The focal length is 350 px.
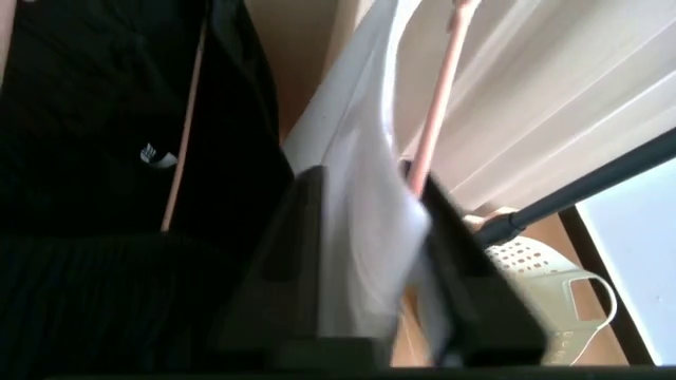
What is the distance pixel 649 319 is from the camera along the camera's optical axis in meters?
1.165

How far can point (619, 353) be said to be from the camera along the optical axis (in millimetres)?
1260

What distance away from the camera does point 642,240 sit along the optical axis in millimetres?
1139

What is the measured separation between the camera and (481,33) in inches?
18.38

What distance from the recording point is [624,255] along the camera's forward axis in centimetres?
120.1

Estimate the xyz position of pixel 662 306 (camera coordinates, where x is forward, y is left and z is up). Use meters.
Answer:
(1.121, -1.099, -0.396)

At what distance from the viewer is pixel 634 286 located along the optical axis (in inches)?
46.94

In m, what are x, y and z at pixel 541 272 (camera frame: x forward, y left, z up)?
(1.003, -0.615, -0.250)

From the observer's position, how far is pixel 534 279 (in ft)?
3.355

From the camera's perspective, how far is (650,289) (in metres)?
1.145

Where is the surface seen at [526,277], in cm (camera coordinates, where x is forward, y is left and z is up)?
(103.9, -59.1, -27.2)

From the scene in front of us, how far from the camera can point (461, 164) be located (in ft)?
2.549
